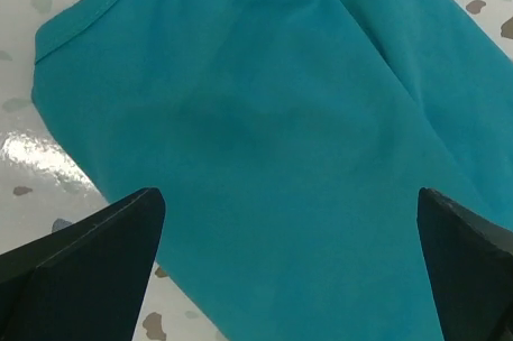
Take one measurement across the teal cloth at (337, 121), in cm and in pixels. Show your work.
Real size ≈ 23.0 cm
Opposite edges: (170, 274), (461, 9)
Size in pixels = √((461 - 170)² + (274 - 9)²) = 394 px
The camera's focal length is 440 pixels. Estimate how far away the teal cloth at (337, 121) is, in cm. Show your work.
Distance = focal length · real size / size in pixels = 440 · 23.0 / 394 = 25.7 cm
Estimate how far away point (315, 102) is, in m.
0.247
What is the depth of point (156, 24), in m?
0.229
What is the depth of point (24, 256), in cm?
8.8
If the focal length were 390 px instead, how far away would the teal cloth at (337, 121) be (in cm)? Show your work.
Distance = focal length · real size / size in pixels = 390 · 23.0 / 394 = 22.8 cm
